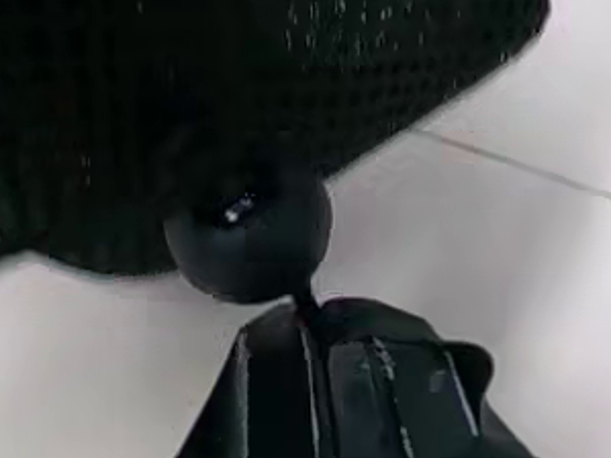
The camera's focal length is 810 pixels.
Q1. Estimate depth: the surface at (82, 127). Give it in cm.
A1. Approx. 8.1 cm.

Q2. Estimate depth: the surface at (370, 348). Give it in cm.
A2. Approx. 7.7 cm.

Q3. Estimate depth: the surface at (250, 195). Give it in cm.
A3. Approx. 9.4 cm.

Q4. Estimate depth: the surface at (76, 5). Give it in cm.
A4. Approx. 7.3 cm.

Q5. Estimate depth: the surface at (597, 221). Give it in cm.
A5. Approx. 15.5 cm.

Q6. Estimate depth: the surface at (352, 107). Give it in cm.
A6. Approx. 10.2 cm.

